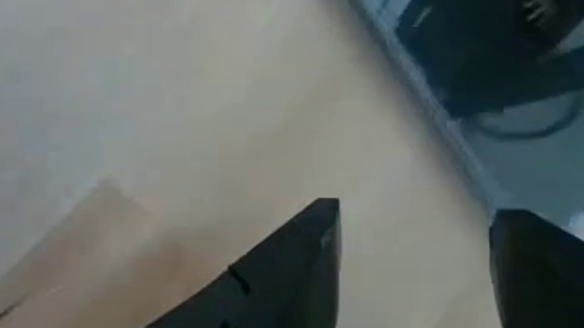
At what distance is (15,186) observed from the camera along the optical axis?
0.446 feet

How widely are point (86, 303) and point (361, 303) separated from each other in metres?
0.071

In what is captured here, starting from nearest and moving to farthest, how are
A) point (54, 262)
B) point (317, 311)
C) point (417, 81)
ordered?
1. point (317, 311)
2. point (54, 262)
3. point (417, 81)

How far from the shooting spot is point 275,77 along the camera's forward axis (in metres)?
0.166

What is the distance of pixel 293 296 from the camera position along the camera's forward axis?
0.070 metres

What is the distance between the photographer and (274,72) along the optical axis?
166 millimetres

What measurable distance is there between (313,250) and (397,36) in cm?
11.9

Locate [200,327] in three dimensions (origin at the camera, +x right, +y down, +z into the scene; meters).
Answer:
(-0.009, 0.017, 0.064)

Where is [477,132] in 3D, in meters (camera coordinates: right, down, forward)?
(0.063, -0.011, 0.190)

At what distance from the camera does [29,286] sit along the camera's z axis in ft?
0.440

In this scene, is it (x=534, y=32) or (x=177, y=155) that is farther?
(x=534, y=32)

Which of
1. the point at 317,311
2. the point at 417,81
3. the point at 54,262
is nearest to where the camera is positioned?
the point at 317,311

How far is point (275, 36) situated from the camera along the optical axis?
0.168 meters

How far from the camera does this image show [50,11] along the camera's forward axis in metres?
0.145

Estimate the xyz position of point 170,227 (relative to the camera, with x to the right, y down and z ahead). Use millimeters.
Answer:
(-29, 15, 148)

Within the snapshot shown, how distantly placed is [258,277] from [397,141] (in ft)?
0.368

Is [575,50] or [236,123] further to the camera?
[575,50]

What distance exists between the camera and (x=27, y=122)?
0.456ft

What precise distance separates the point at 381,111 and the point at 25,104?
97 millimetres

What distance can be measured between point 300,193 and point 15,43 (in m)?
0.079

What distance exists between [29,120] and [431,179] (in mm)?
113

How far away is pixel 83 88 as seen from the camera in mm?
145

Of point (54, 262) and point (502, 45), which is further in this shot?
point (502, 45)
